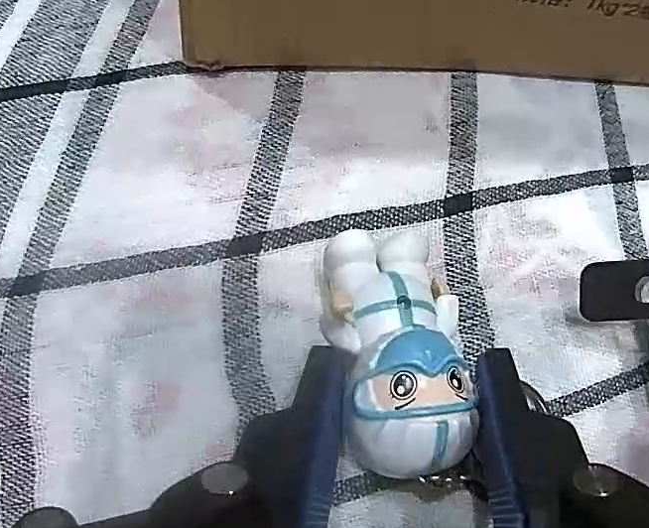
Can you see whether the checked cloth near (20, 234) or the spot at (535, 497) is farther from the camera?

The checked cloth near (20, 234).

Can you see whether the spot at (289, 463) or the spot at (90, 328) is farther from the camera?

The spot at (90, 328).

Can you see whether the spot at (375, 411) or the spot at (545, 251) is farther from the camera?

The spot at (545, 251).

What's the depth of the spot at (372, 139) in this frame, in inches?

6.1 in.

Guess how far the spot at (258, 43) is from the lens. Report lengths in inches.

5.8 in.

